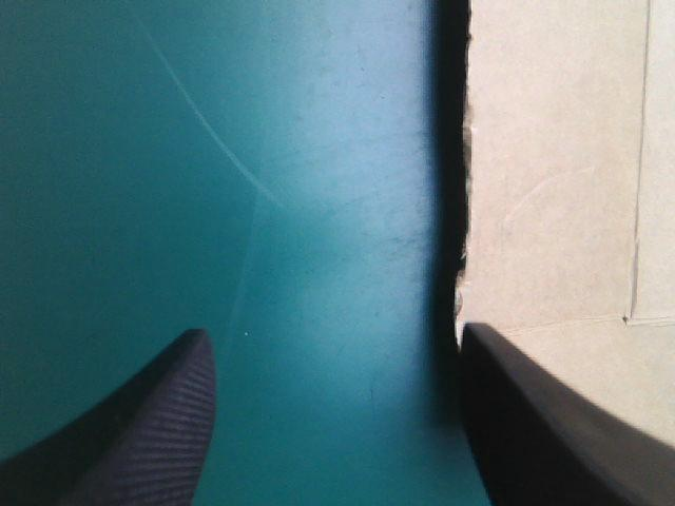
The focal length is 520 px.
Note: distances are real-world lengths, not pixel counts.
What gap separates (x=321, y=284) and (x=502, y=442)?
149 millimetres

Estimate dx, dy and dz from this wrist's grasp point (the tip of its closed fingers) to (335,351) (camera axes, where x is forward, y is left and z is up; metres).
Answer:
(0.123, 0.000, -0.027)

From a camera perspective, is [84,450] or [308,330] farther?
[308,330]

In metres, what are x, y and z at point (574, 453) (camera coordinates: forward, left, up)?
(0.069, -0.031, -0.030)

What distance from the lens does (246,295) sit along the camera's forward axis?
0.23 metres

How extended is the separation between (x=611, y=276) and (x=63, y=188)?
255 millimetres

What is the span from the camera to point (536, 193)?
0.815ft

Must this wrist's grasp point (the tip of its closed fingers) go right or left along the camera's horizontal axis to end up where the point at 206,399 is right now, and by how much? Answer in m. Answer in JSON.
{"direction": "left", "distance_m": 0.028}

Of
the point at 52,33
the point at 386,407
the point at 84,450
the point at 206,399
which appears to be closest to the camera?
the point at 84,450

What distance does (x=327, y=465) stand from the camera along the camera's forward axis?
0.817ft

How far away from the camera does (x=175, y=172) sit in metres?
0.23

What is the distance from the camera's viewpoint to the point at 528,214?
249 millimetres

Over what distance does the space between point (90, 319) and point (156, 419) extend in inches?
6.39

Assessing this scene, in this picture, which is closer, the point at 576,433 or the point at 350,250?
the point at 576,433

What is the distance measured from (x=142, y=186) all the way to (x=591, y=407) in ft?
0.63

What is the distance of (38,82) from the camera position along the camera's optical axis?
0.21 m

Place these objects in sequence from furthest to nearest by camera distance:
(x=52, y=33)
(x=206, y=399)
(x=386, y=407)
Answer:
(x=386, y=407), (x=52, y=33), (x=206, y=399)

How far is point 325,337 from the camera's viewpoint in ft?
0.79

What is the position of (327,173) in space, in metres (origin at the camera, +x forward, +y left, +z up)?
(0.234, 0.003, 0.024)

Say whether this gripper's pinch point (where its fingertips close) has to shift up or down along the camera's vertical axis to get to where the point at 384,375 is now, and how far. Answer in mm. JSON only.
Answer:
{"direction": "down", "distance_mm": 39}

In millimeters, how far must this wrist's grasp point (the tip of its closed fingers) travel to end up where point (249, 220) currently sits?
123

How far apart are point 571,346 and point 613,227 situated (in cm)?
6.2

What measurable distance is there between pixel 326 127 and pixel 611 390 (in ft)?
0.64

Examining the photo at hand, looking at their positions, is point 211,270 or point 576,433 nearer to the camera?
point 576,433

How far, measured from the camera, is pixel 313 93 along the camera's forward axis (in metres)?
0.23

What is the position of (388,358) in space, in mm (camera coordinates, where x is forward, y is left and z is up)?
(247, -26, -63)

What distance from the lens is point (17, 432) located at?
227 millimetres
